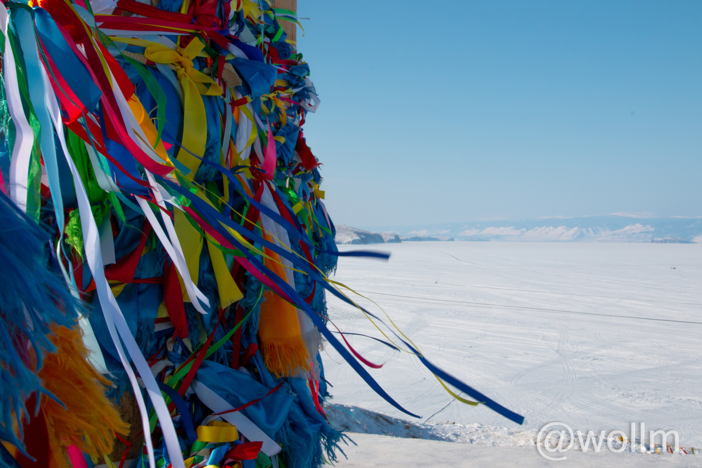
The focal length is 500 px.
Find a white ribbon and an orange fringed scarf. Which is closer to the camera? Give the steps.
White ribbon: pixel (172, 246), depth ≈ 75.4 cm
Orange fringed scarf: pixel (281, 330), depth ≈ 100.8 cm
Compare the depths: 75.4 < 100.8
Answer: white ribbon
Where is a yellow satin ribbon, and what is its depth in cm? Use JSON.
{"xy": [189, 97], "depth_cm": 90.3}
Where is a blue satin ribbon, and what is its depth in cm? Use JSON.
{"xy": [281, 284], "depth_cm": 80.3}
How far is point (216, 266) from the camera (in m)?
0.922
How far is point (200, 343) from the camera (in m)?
0.910
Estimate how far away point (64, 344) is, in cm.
56.5
